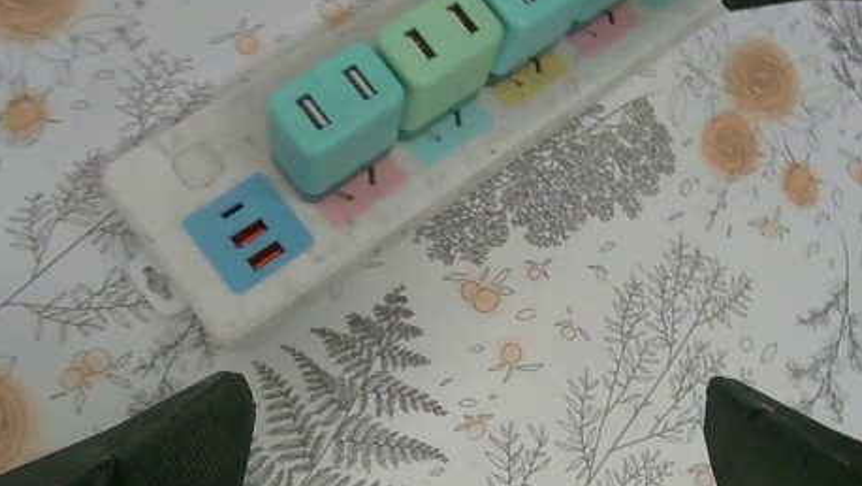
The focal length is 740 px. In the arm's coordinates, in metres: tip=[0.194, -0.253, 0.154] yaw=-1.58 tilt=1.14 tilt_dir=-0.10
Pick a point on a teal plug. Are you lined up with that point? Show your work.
Teal plug: at (441, 46)
Going straight down, the gripper lands at: (404, 440)
Error right in the picture ~ 0.001 m
Error up in the picture ~ 0.121 m
Picture right, in the arm's axes = (cos(yaw), sin(yaw)) = (cos(-1.58), sin(-1.58)) = (-0.009, -1.000)
Picture up, in the arm's axes = (-sin(yaw), cos(yaw)) = (1.000, -0.009)
Move = error right * picture right + error up * picture up = 0.001 * (-0.009, -1.000) + 0.121 * (1.000, -0.009) = (0.121, -0.002) m
New position = tip + move = (0.194, -0.253) + (0.121, -0.002) = (0.315, -0.255) m
Length of the move = sqrt(0.121**2 + (-0.002)**2) = 0.121 m
Lined up (within 0.02 m)? 0.121 >= 0.02, so no
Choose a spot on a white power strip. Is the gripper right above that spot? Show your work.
White power strip: at (194, 162)
Going straight down, the gripper lands at: (404, 440)
Error right in the picture ~ -0.082 m
Error up in the picture ~ 0.093 m
Picture right, in the arm's axes = (cos(yaw), sin(yaw)) = (cos(-1.58), sin(-1.58)) = (-0.009, -1.000)
Picture up, in the arm's axes = (-sin(yaw), cos(yaw)) = (1.000, -0.009)
Move = error right * picture right + error up * picture up = -0.082 * (-0.009, -1.000) + 0.093 * (1.000, -0.009) = (0.094, 0.081) m
New position = tip + move = (0.194, -0.253) + (0.094, 0.081) = (0.288, -0.172) m
Length of the move = sqrt(0.094**2 + 0.081**2) = 0.124 m
Lined up (within 0.02 m)? 0.124 >= 0.02, so no
